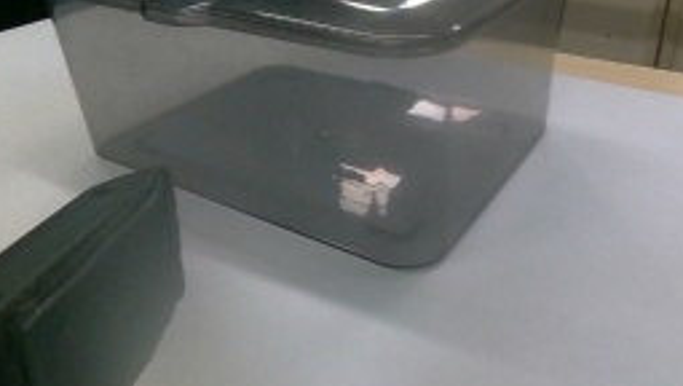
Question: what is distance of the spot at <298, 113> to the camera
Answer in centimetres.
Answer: 23 cm

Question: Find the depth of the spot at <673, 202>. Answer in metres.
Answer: 0.26 m

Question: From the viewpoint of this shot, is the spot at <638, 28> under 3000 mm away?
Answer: Yes

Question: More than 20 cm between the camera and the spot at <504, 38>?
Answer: Yes

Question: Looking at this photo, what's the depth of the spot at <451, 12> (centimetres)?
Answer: 21 cm

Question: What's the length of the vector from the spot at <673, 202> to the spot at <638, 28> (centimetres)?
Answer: 128 cm

